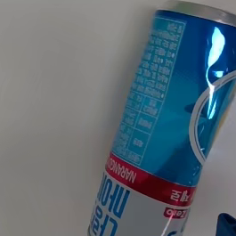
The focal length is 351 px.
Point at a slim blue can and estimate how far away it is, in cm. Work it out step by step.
Position in the image: (174, 149)
Edge pixels: (121, 121), (209, 151)
Span in the image = √((209 − 121)² + (151 − 121)²) = 93 px
Real span ≈ 4.5 cm
Distance = focal length × real span ÷ span in the image = 351 × 4.5 ÷ 93 = 17.0 cm
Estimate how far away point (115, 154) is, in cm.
18.1
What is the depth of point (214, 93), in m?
0.154
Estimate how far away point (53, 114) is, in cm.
22.9
